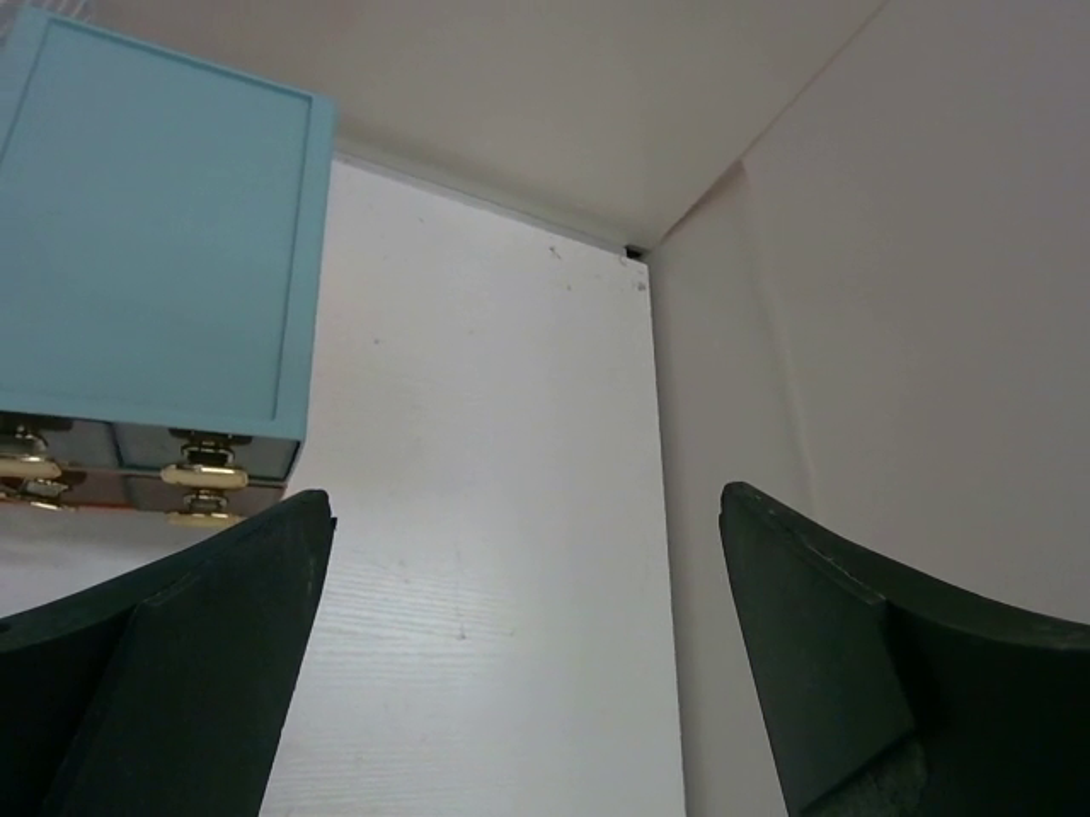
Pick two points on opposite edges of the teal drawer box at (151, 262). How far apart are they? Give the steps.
True span ≈ 23.9 cm
Opposite edges: (132, 475), (171, 51)
Span in the image = √((171 - 132)² + (475 - 51)²) = 426 px
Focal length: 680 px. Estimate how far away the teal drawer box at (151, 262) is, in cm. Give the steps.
Depth = focal length · true span / span in the image = 680 · 23.9 / 426 = 38.2 cm
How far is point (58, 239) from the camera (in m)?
0.312
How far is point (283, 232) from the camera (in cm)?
36.5
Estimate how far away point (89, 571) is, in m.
0.386
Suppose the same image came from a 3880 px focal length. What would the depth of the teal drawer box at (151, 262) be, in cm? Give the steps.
Depth = focal length · true span / span in the image = 3880 · 23.9 / 426 = 217.7 cm
